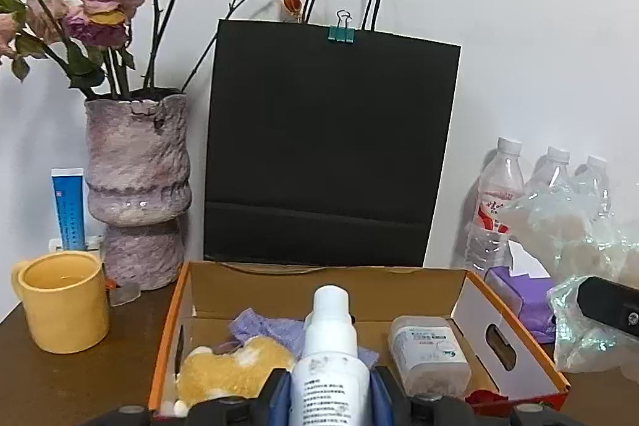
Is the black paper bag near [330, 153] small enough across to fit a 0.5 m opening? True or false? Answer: true
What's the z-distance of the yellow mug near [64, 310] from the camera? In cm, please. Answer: approx. 40.4 cm
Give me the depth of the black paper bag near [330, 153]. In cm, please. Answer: approx. 47.8 cm
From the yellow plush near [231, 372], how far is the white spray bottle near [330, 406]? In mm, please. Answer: approx. 249 mm
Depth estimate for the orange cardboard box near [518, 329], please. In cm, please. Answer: approx. 43.2 cm
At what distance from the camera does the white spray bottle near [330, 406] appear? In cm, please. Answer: approx. 13.0 cm
